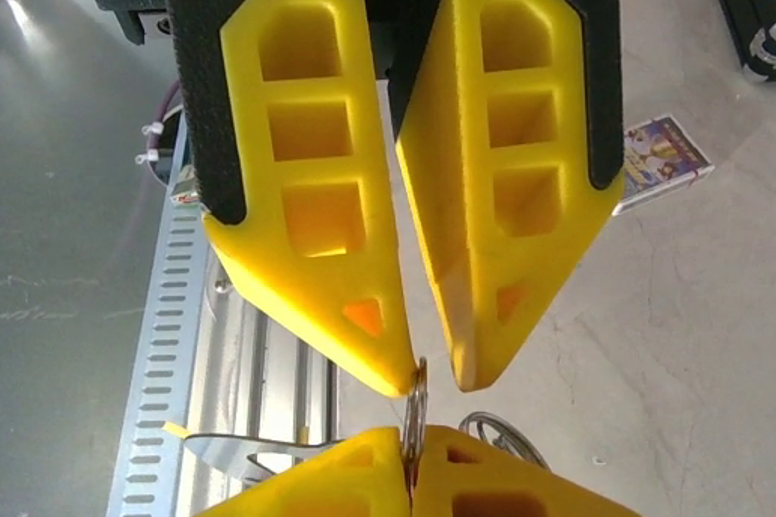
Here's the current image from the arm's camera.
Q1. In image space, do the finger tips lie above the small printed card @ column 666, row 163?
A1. No

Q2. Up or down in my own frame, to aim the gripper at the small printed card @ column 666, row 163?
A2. Down

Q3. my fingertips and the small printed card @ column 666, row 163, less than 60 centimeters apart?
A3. Yes

